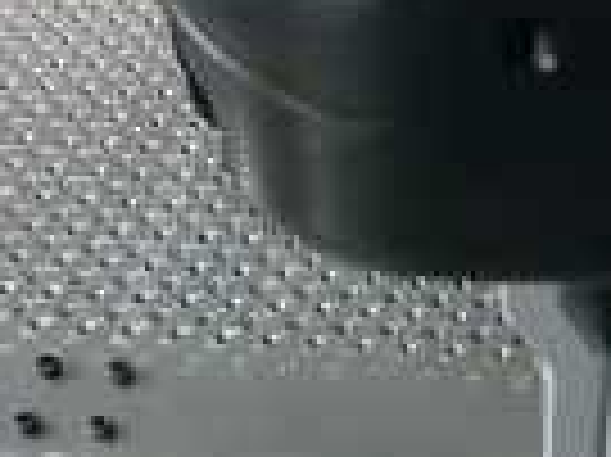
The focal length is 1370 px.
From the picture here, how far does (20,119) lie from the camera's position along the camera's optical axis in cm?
71.9

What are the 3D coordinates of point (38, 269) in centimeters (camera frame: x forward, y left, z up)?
(64.0, 11.8, -1.9)

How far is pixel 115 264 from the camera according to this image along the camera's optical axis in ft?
2.099

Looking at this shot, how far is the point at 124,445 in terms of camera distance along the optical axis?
1.845 feet

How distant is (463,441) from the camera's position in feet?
1.798

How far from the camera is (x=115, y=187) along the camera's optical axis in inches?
26.69

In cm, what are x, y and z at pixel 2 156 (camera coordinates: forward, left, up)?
(70.0, 14.4, 3.3)

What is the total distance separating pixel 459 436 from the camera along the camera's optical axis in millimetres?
550

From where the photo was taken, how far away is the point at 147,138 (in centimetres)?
70.3

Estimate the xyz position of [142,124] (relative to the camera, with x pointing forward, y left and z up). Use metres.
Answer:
(0.711, 0.079, 0.050)

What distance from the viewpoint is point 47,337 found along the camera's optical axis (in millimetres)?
610

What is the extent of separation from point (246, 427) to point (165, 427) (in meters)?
0.033

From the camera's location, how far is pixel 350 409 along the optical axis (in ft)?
1.854
